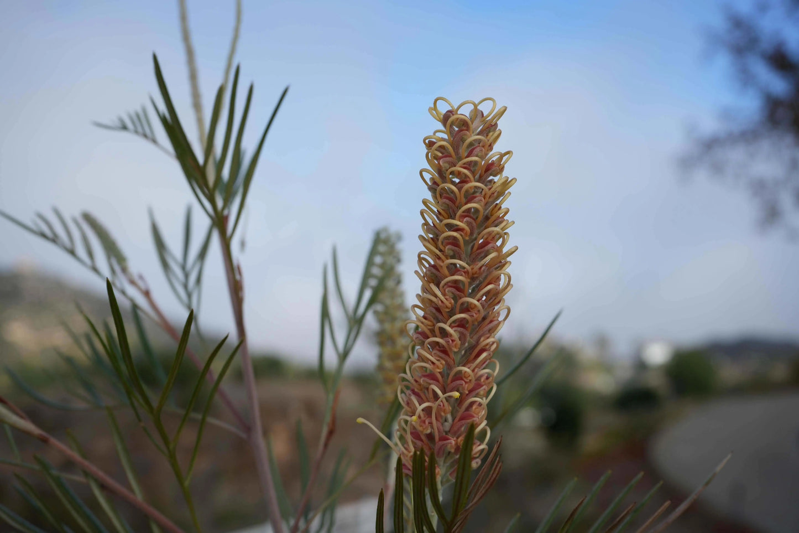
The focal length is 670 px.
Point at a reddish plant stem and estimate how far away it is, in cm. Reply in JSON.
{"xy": [188, 351], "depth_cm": 27.7}
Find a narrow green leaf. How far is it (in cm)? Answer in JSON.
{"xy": [256, 162], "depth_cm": 22.5}
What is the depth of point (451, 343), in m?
0.195
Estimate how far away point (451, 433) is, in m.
0.202
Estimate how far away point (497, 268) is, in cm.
19.7
